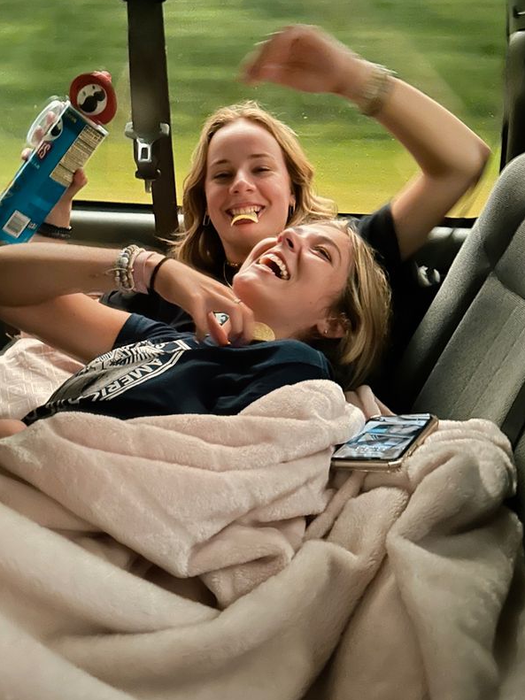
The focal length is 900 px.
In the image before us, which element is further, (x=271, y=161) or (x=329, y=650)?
(x=271, y=161)

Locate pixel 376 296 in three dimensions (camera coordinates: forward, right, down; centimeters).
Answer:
(112, 14, -7)

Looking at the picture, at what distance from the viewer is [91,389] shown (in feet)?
3.21

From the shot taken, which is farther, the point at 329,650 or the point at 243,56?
the point at 243,56

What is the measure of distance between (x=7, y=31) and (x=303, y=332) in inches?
19.4

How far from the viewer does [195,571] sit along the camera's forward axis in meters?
0.78

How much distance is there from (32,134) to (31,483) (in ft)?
1.41

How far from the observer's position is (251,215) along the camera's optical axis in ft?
3.64

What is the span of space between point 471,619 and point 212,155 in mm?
611

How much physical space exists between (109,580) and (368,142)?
0.57 m

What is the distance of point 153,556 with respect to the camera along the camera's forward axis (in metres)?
0.76

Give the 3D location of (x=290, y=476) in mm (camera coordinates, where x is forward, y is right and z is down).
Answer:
(834, 26, 116)

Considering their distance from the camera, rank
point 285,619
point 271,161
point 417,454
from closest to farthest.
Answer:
point 285,619 < point 417,454 < point 271,161

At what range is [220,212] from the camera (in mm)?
1106

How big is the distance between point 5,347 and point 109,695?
56cm

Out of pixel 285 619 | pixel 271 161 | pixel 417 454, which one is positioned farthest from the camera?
pixel 271 161

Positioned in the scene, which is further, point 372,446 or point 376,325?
point 376,325

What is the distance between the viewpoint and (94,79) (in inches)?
41.0

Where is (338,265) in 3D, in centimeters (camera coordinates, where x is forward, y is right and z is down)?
(107, 9, -10)

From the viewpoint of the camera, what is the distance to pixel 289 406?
2.88 feet

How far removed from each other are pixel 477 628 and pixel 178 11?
746mm

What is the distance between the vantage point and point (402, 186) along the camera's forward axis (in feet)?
3.49

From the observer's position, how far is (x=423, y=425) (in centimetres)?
97
